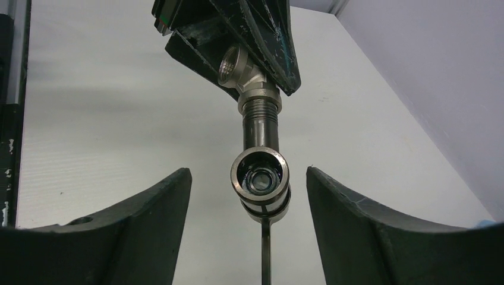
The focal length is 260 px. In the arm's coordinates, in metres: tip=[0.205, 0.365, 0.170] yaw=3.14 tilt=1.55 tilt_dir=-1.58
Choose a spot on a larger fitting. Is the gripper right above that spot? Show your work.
Larger fitting: at (260, 168)
Where the gripper would land: (248, 172)
Error right in the picture: about -0.005 m (measured in the arm's xy plane; from this camera angle, the point appears right of the landing spot)
Error up in the picture: about -0.014 m
Picture right, in the arm's axes = (cos(yaw), sin(yaw)) = (cos(3.14), sin(3.14)) = (-1.000, 0.002)
Picture up, in the arm's axes = (-sin(yaw), cos(yaw)) = (-0.002, -1.000)
Move = error right * picture right + error up * picture up = -0.005 * (-1.000, 0.002) + (-0.014) * (-0.002, -1.000) = (0.005, 0.014) m
Target = tip + move = (0.205, 0.365) + (0.005, 0.014) = (0.210, 0.379) m
Distance to move = sqrt(0.005^2 + 0.014^2) = 0.015 m
Lined up (within 0.02 m)? 0.015 < 0.02, so yes
